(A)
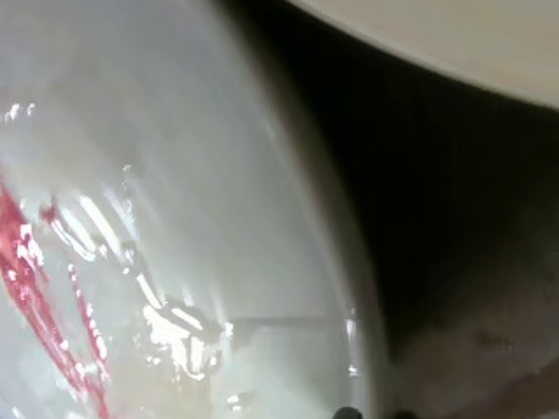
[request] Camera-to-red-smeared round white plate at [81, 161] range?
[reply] 12.0 centimeters
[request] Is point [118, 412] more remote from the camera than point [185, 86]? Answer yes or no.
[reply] yes
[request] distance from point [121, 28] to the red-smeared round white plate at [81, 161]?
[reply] 3.0 centimeters
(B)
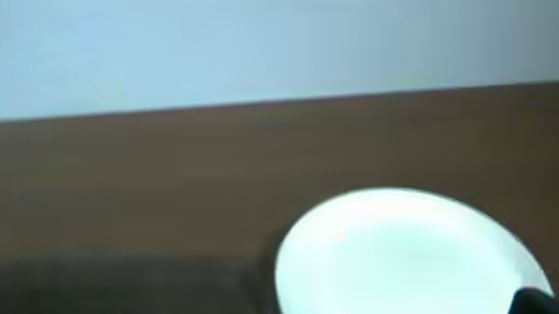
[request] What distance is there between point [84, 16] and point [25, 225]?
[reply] 24.2 centimeters
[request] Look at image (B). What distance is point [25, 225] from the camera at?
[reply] 52.6 centimeters
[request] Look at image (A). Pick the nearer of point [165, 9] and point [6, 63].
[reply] point [165, 9]
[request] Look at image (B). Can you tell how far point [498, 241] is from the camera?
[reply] 45.5 centimeters
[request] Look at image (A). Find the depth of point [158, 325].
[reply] 12.6 centimeters
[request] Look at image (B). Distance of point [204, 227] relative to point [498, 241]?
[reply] 24.0 centimeters
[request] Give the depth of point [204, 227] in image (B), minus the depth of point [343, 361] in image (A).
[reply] 40.8 centimeters
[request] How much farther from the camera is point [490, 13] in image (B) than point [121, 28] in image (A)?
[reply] 52.9 centimeters
